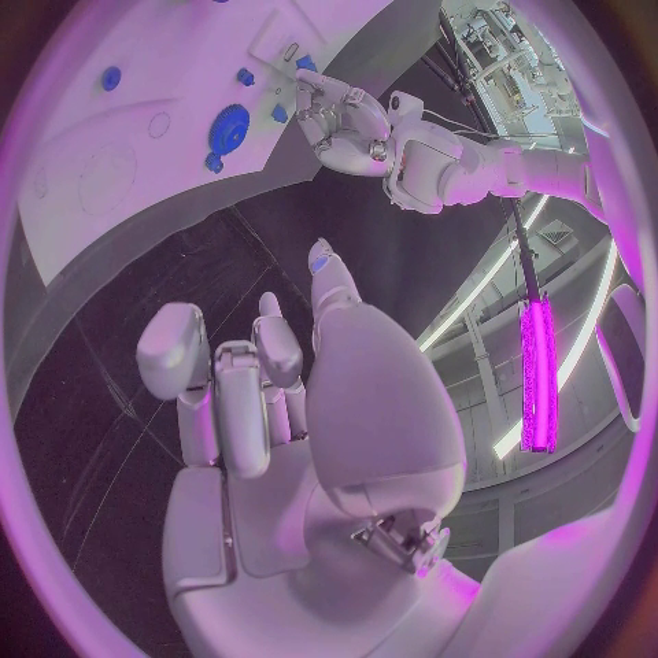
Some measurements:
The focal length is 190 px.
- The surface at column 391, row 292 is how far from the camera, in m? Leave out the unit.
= 1.123
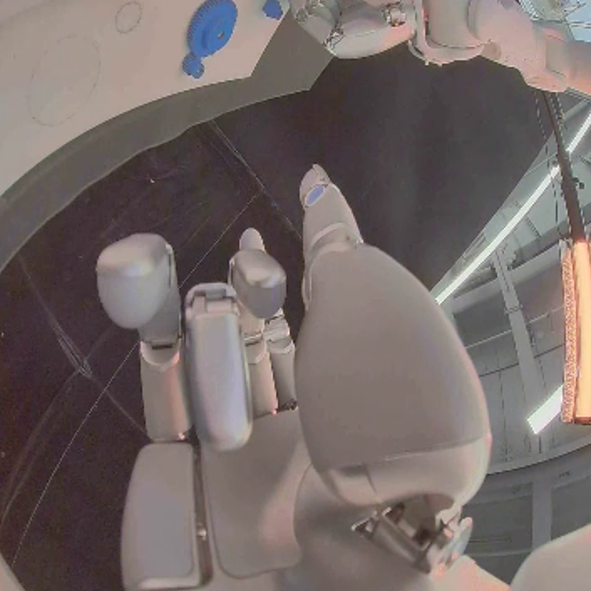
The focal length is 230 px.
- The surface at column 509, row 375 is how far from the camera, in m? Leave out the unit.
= 1.837
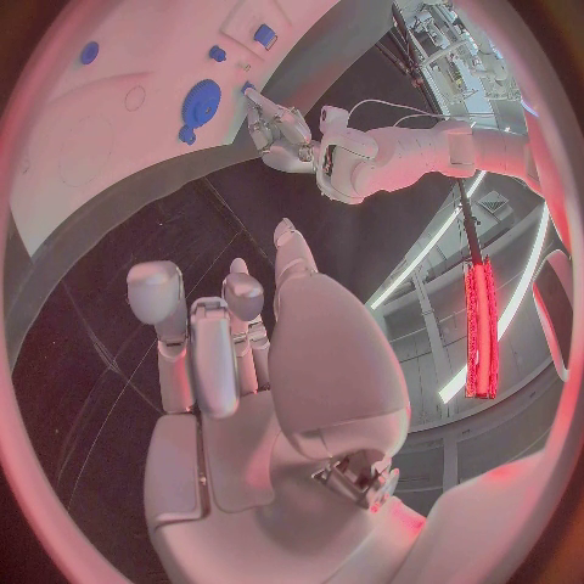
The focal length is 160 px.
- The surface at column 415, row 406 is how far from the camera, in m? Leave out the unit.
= 1.846
